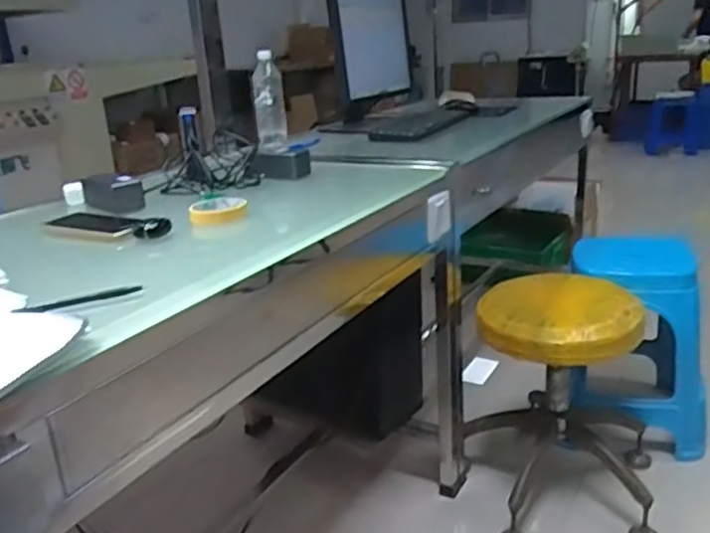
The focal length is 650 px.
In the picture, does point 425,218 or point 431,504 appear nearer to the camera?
point 425,218

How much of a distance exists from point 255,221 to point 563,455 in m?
0.84

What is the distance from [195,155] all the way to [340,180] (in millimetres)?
457

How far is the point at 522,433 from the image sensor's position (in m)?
1.59

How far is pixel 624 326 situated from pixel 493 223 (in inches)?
52.45

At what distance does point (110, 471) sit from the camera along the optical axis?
24.00 inches

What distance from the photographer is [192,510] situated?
1.50 metres

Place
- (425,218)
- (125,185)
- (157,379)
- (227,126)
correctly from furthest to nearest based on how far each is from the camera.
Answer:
(227,126) > (425,218) > (125,185) > (157,379)

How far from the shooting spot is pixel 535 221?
2368 mm

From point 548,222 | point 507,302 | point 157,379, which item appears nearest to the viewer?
point 157,379

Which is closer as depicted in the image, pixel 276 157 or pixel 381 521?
pixel 276 157

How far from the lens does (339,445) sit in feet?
4.49

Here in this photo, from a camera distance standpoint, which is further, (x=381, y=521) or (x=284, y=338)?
(x=381, y=521)

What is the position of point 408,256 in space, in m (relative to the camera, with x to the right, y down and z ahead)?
(0.088, -0.017, 1.081)

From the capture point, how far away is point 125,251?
868 millimetres

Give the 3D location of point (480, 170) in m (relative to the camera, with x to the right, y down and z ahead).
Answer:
(0.253, -0.193, 1.309)

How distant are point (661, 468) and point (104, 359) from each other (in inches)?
52.02

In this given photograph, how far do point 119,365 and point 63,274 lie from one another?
31.6 cm

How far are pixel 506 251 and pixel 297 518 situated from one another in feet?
4.67

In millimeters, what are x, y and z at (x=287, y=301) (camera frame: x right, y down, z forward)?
(-83, 44, 808)

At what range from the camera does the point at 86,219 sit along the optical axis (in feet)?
3.23

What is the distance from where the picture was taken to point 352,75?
152.5cm

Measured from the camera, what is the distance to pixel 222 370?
0.73 m
